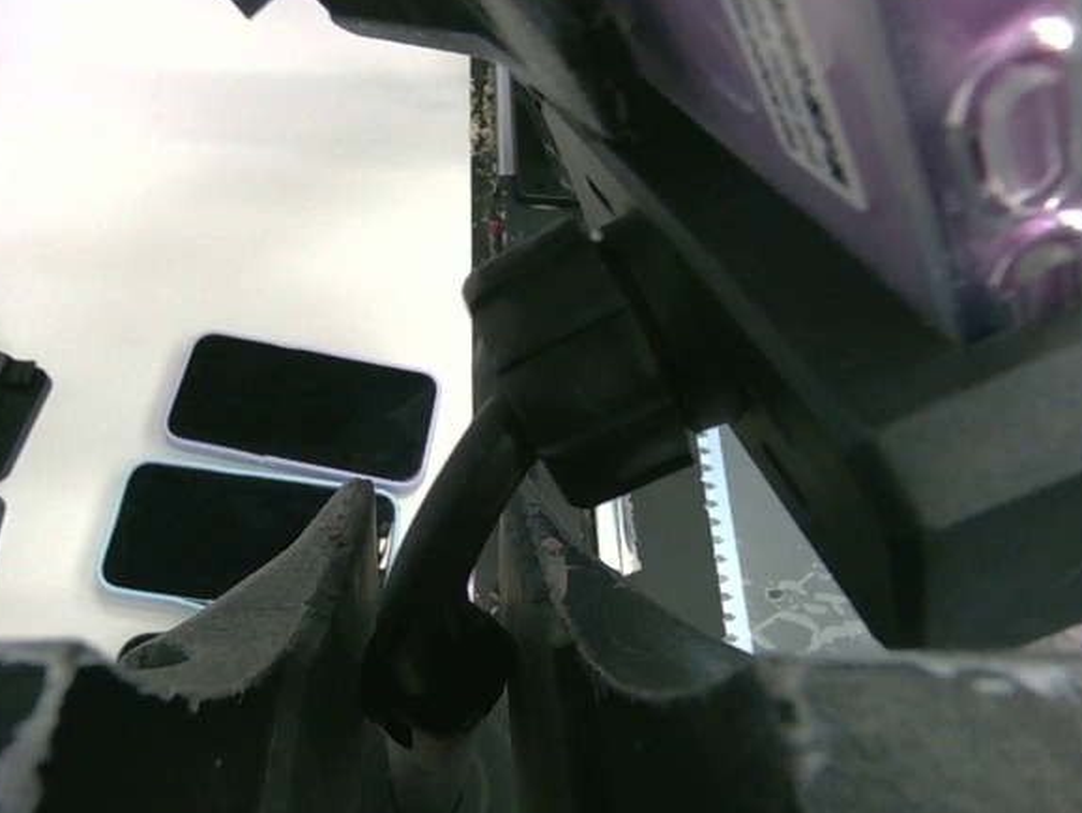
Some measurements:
### To slide the phone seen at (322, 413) away from the centre of the photo, which side of it should I push, left or right?
right

### To set a cup down as far from the phone as possible, which side of the image should it go on, right or left?
right

